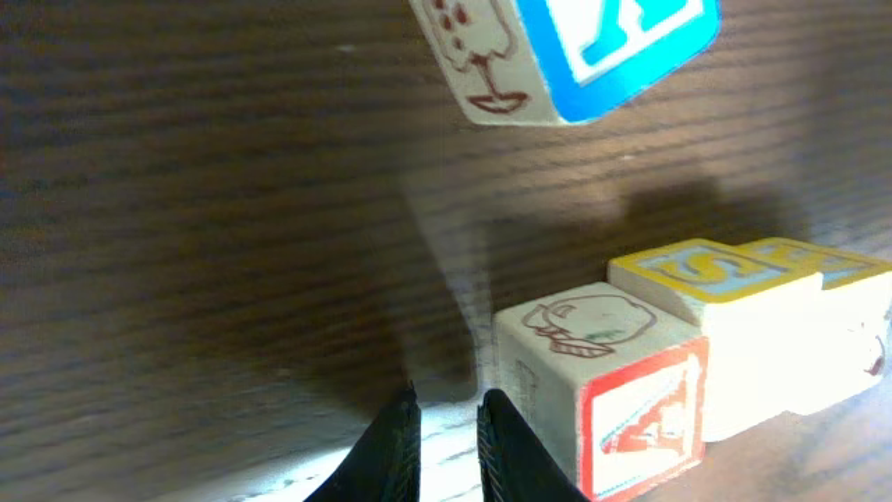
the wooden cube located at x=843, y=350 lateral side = Right.
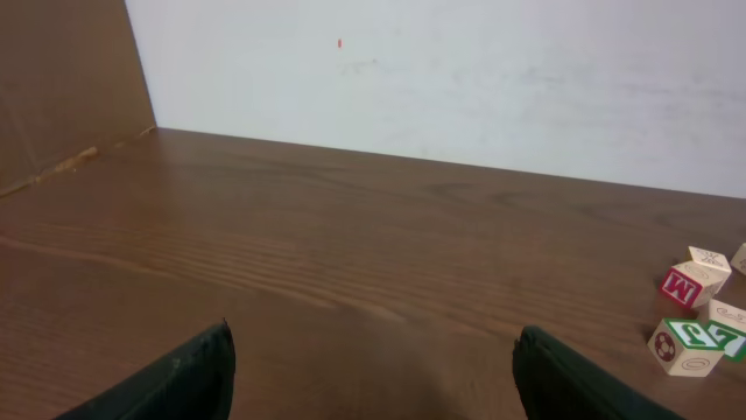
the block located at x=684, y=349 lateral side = Right.
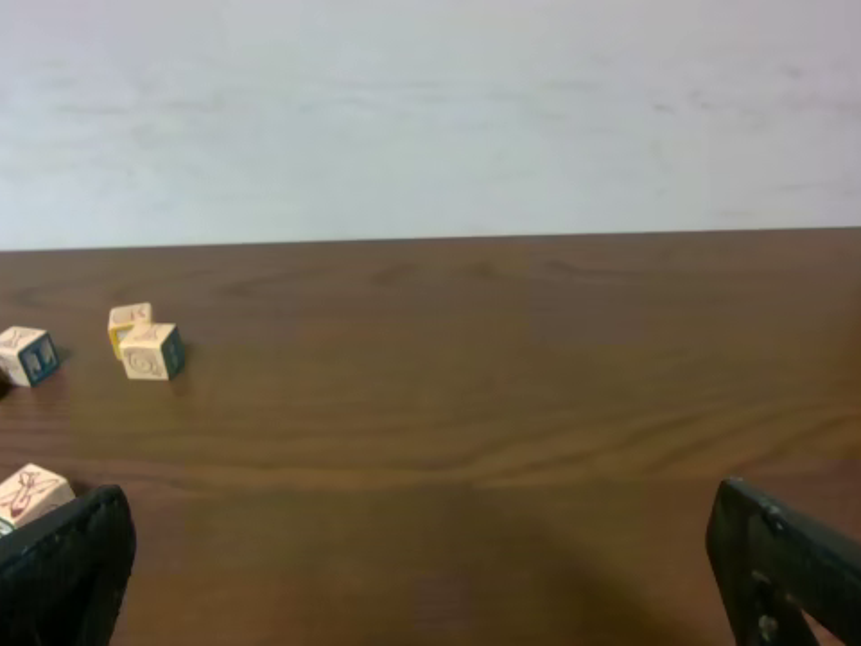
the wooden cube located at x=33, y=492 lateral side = Left.
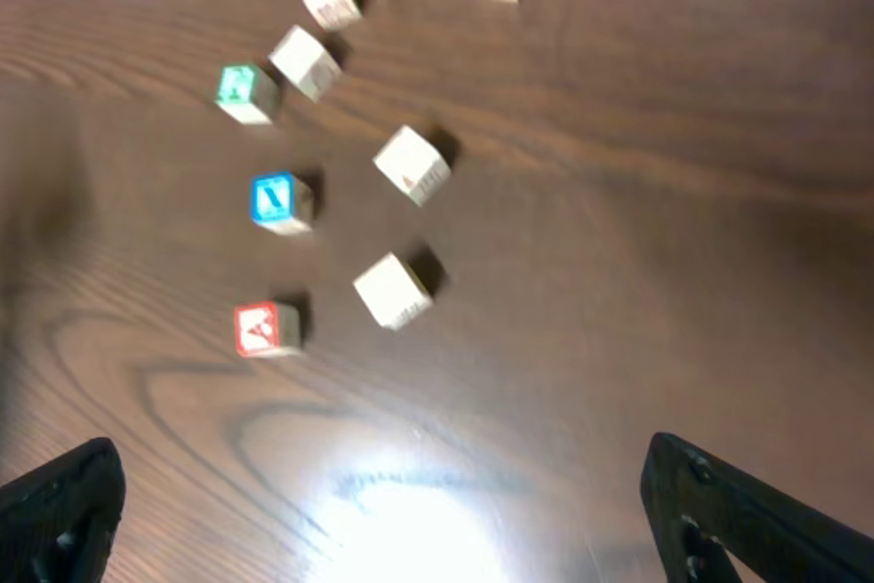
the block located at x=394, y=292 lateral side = Right.
